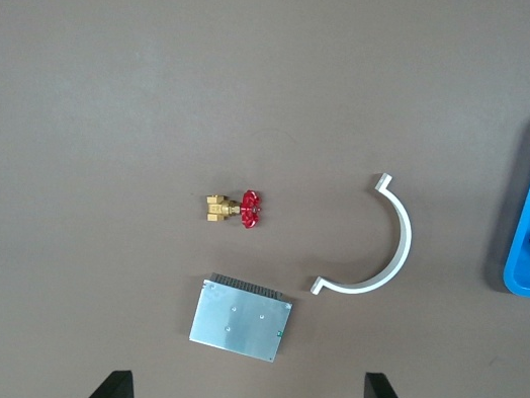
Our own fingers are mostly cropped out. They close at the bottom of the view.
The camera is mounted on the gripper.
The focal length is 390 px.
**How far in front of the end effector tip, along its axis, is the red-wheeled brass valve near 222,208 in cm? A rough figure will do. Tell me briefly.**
Still 38 centimetres.

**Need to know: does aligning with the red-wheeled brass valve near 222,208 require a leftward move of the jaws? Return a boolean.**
True

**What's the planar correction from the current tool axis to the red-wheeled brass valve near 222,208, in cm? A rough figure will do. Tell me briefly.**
Move 6 centimetres left and 8 centimetres up.

